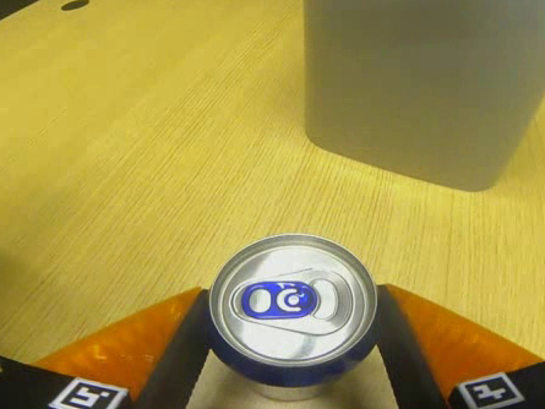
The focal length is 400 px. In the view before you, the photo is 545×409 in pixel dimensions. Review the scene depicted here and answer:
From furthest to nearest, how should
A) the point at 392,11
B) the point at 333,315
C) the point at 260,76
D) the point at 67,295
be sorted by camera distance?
the point at 260,76, the point at 67,295, the point at 392,11, the point at 333,315

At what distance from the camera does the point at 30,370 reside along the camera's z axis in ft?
0.261

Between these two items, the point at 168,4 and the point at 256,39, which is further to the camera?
the point at 168,4

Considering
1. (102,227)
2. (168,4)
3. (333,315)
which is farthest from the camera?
(168,4)

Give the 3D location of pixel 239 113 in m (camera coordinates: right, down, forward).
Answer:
(-0.031, -0.095, 0.350)

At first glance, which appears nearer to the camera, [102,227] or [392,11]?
[392,11]

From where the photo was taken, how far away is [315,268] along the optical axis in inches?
5.57

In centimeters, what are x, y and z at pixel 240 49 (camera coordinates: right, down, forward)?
(-4.0, -20.4, 42.4)

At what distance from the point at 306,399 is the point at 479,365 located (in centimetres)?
12.9

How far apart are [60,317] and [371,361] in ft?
0.645

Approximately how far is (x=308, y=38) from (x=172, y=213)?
173 mm

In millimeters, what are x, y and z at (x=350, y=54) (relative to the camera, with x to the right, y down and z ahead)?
(51, -110, 233)

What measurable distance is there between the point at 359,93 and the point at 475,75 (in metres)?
0.084

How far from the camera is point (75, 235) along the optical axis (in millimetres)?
267

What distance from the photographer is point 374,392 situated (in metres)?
0.193

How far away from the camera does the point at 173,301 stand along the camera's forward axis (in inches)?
5.73

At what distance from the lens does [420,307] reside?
0.137 meters

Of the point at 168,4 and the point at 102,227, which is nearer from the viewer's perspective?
the point at 102,227

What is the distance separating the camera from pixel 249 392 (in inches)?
7.82

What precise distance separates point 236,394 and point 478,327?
142 mm

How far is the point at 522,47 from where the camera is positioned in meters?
0.175

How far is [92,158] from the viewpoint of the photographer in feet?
1.032

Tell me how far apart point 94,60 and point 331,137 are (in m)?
0.323
